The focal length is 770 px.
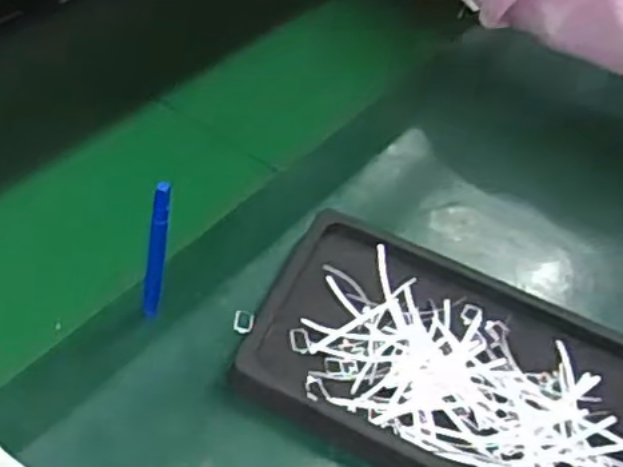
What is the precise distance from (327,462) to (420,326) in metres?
0.109

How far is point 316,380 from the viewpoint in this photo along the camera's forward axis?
453mm

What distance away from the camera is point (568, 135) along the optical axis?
835 millimetres

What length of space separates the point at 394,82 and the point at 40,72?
0.342 metres

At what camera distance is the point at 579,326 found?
53.3 cm

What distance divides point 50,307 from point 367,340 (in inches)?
7.63

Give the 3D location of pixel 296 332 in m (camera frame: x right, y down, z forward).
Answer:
(-0.012, 0.060, 0.473)

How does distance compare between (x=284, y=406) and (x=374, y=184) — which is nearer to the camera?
(x=284, y=406)

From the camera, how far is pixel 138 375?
439 millimetres

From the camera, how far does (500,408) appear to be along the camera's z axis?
1.538ft

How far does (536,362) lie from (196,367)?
20.3 centimetres

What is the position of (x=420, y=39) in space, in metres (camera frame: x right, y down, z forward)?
(0.087, -0.167, 0.703)

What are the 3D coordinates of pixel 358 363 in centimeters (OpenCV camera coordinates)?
(2.3, 7.6, 46.7)

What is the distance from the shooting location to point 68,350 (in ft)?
1.437

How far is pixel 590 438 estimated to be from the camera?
1.531ft

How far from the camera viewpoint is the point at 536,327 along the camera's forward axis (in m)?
0.520

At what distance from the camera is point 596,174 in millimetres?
834

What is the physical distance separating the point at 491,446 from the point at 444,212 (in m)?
0.198

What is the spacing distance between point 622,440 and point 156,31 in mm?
573
